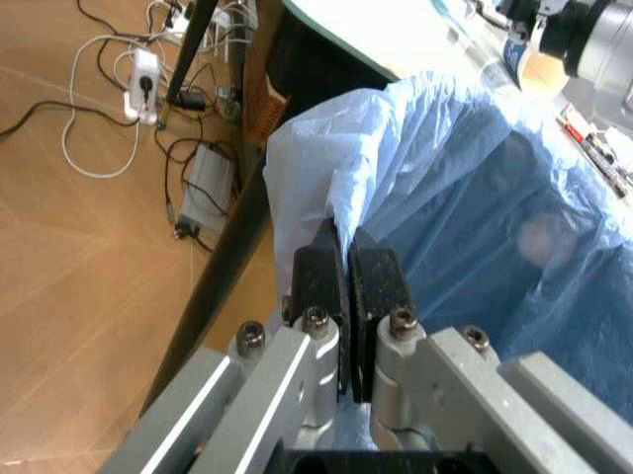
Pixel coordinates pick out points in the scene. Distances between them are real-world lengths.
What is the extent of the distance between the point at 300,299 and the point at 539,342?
0.651 feet

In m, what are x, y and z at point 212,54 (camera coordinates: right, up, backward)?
(-0.460, 0.615, -1.428)

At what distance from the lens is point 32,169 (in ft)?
2.677

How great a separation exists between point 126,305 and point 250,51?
808 mm

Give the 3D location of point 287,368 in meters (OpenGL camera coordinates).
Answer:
(-0.006, -0.023, -0.075)

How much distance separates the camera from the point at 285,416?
73 mm

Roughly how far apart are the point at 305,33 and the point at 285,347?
6.67 inches

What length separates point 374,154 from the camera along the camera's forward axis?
145mm

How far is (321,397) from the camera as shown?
92mm

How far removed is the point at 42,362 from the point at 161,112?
0.684 m

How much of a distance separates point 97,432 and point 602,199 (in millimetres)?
844

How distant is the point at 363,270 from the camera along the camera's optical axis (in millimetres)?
109

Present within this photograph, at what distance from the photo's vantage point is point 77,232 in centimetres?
80.9

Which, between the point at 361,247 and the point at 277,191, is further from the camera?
the point at 277,191

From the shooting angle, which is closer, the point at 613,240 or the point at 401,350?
the point at 401,350

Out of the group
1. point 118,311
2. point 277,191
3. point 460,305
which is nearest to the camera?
point 277,191

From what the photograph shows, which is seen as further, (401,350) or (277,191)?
(277,191)

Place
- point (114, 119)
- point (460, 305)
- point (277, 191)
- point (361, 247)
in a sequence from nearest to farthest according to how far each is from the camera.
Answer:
1. point (361, 247)
2. point (277, 191)
3. point (460, 305)
4. point (114, 119)

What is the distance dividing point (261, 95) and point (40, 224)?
2.127ft

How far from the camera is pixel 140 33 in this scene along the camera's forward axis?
126.2 centimetres

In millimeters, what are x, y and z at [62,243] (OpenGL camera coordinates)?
(-619, -10, -780)

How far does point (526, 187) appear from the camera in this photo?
20.3cm

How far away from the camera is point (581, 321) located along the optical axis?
206 mm
